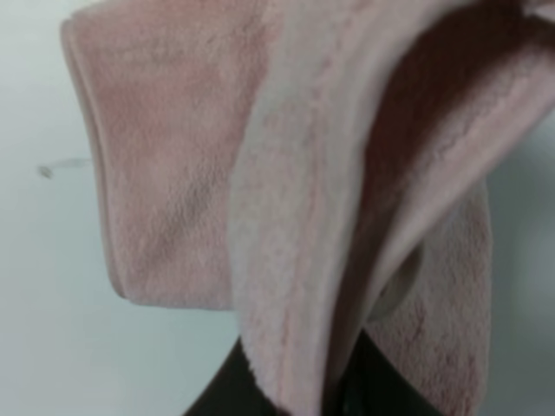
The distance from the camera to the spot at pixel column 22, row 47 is 26 cm.
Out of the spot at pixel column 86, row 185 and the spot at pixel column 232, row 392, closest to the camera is the spot at pixel column 232, row 392.
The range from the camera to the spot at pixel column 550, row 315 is 29 cm.
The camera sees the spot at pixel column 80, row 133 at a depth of 27 cm.
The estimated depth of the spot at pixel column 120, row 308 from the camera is 29 cm.
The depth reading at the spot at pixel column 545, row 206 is 28 cm.
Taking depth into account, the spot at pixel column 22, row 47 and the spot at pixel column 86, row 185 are 7 cm apart.
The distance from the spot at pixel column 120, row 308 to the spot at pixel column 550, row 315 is 23 cm.
